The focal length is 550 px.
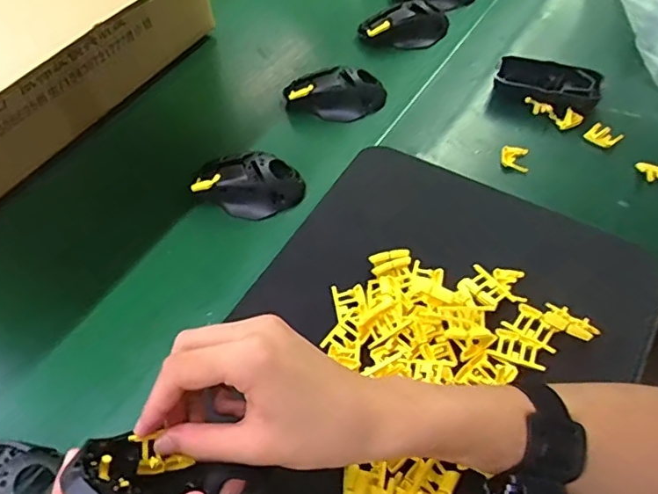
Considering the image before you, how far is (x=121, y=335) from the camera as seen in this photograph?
1.582ft

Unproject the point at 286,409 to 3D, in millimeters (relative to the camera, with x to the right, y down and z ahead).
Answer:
(-23, 88, 301)

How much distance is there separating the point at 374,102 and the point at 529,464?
43.2 cm

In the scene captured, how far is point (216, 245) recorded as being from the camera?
1.740 ft

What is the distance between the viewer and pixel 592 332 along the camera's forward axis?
17.76 inches

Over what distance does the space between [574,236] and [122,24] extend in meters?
0.53

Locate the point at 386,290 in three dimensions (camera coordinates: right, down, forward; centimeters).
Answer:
(4.8, 3.6, 46.3)

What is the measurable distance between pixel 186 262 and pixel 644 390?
14.87 inches

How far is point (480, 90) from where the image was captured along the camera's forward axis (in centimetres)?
63.8

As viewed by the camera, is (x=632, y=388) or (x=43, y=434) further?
(x=43, y=434)

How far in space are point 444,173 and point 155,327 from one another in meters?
0.32

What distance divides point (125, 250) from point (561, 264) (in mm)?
506

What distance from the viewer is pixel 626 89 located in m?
0.64

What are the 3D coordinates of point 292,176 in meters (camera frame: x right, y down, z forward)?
(-0.038, -0.072, 0.559)

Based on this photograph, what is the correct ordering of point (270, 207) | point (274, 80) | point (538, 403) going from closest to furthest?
point (538, 403) < point (270, 207) < point (274, 80)

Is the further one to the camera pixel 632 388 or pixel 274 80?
pixel 274 80

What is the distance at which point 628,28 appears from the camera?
0.66 meters

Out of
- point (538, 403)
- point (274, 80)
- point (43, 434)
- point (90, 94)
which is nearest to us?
point (538, 403)

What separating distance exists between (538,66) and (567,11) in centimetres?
19.0

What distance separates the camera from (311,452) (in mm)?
309

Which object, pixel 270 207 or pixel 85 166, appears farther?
pixel 85 166

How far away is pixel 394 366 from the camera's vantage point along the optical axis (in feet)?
1.40

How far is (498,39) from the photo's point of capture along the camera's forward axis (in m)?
0.69
